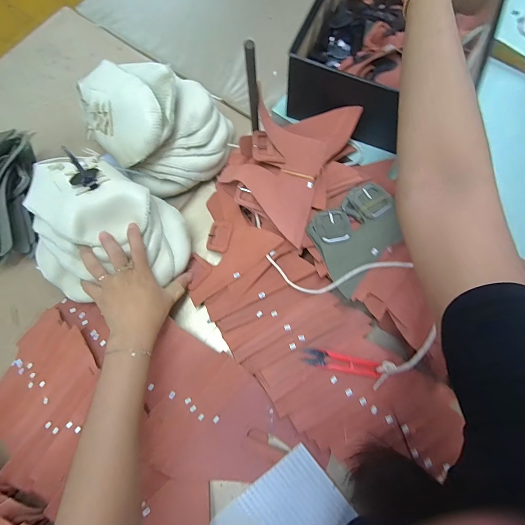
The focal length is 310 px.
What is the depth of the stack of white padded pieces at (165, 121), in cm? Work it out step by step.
Opposite edges: (100, 62), (211, 180)
Actual size: about 25.1 cm
Apparent size = sqrt((211 - 100)^2 + (180 - 62)^2) = 162 px
Distance = focal length * actual size / apparent size = 310 * 25.1 / 162 = 48.0 cm
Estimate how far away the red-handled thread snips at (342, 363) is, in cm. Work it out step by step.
Opposite edges: (303, 353), (379, 371)
Actual size: about 10.2 cm
Apparent size = sqrt((379 - 303)^2 + (371 - 353)^2) = 78 px
Distance = focal length * actual size / apparent size = 310 * 10.2 / 78 = 40.5 cm
